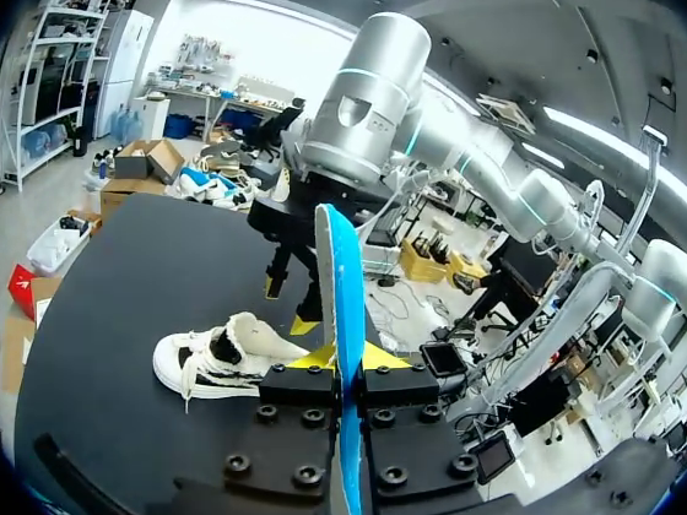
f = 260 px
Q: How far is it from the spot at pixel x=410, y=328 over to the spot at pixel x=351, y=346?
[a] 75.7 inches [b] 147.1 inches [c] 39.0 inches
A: [a] 75.7 inches
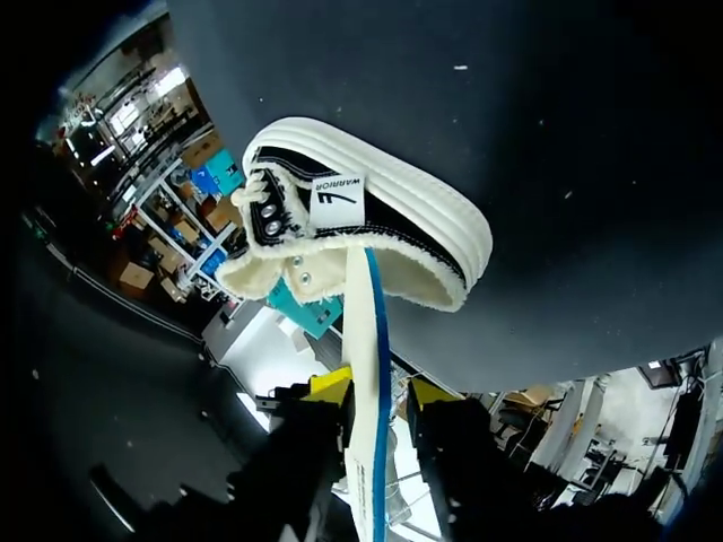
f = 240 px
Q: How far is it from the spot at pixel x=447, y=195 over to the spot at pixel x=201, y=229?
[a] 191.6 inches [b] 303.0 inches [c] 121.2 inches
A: [c] 121.2 inches
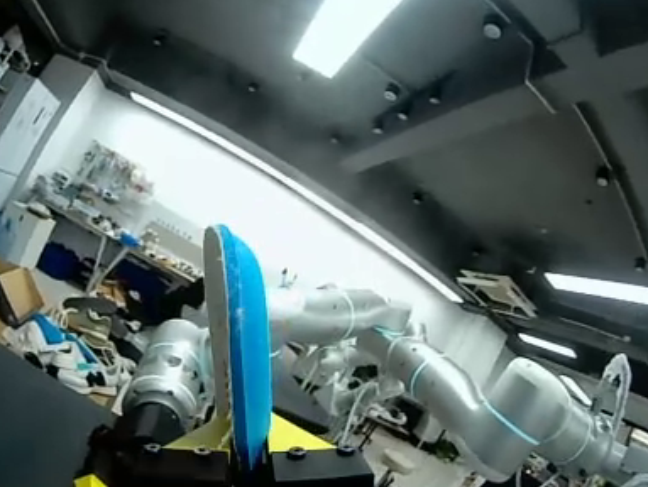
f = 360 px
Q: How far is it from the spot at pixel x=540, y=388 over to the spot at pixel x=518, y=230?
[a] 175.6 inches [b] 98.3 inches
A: [a] 175.6 inches
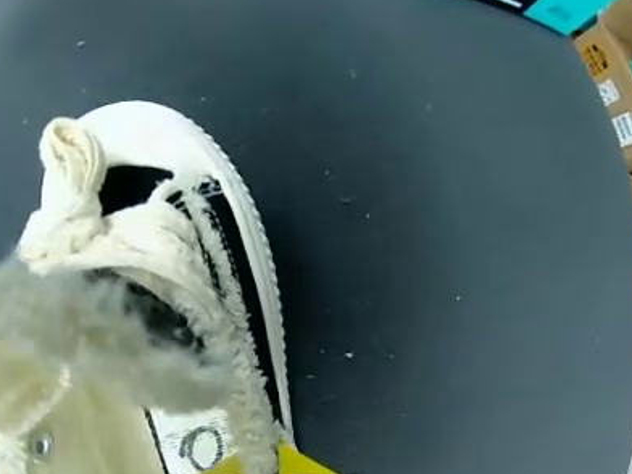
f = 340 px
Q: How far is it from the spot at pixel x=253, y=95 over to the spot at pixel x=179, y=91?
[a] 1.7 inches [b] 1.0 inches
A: [a] 1.7 inches
